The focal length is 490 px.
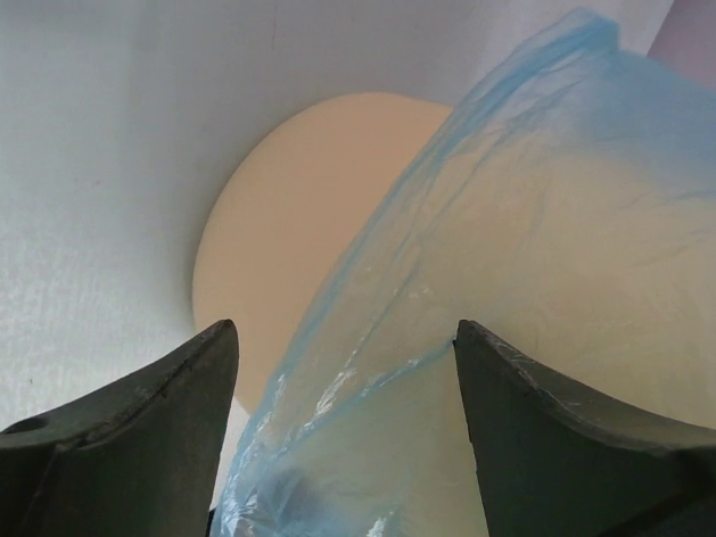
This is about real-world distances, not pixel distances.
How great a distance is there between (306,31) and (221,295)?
13.8 centimetres

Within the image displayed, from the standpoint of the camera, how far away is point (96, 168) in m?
0.195

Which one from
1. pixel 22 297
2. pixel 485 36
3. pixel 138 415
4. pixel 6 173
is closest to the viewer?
pixel 138 415

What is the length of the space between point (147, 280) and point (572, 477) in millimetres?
217

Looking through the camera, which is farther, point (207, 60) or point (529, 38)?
point (529, 38)

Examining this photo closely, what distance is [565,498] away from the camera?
7.4 cm

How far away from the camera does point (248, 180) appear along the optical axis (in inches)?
9.66

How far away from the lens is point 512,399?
96mm

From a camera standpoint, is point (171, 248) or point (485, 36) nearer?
point (171, 248)

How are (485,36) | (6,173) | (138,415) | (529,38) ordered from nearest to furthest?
(138,415) < (6,173) < (485,36) < (529,38)

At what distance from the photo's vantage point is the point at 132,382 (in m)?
0.094

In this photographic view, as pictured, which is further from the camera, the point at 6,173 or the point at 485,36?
the point at 485,36

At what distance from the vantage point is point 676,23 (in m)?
0.721

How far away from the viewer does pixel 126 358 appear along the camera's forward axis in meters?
0.253

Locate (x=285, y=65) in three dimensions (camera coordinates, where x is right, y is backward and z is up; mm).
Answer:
(-36, -240, 100)

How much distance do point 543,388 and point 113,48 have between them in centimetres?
18.5

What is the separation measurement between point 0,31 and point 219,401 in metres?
0.137

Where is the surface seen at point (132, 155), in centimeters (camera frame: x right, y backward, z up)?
(-9.5, -20.4, 4.8)

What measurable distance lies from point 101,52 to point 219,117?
0.058m

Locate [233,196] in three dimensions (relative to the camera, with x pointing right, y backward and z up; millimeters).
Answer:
(-63, -245, 36)

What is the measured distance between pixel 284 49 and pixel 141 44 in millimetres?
71

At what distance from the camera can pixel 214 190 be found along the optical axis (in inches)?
9.61

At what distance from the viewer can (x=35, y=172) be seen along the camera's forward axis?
17.8cm
